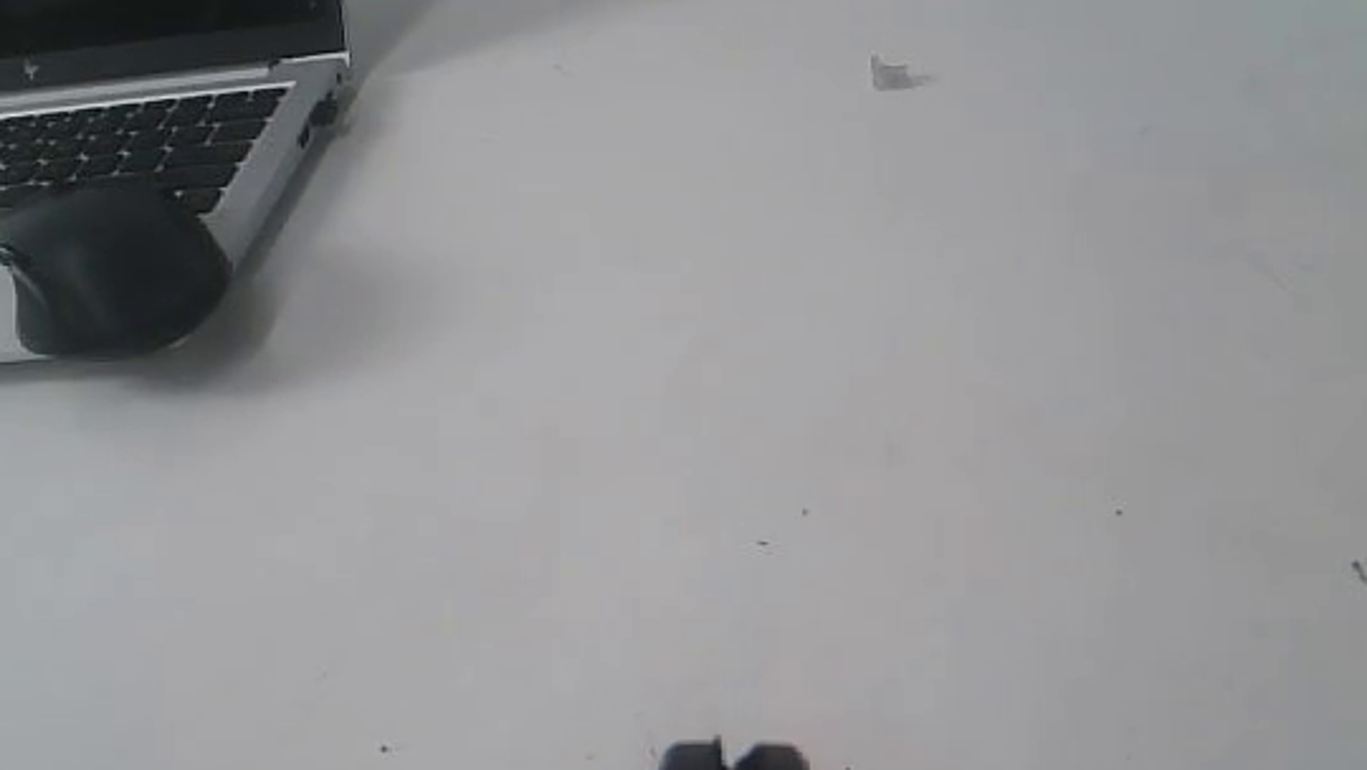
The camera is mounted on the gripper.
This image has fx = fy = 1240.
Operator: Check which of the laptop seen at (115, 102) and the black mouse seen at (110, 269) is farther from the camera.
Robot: the laptop
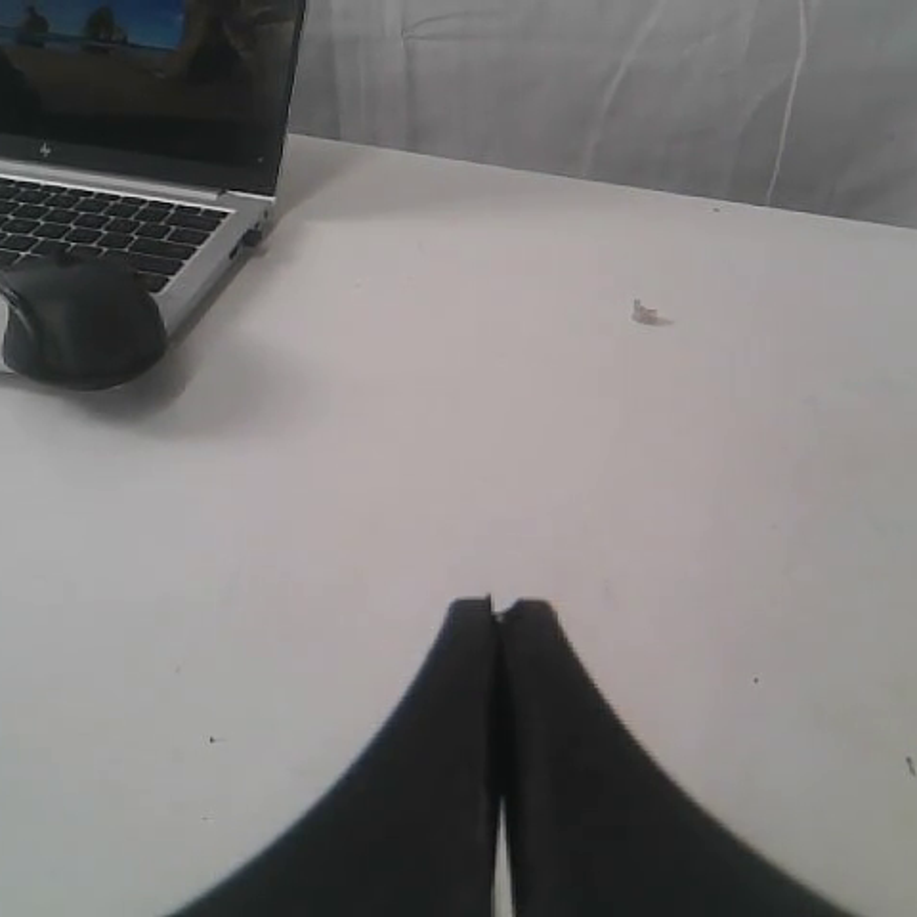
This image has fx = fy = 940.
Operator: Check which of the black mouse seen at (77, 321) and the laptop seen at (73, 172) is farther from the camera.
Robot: the laptop
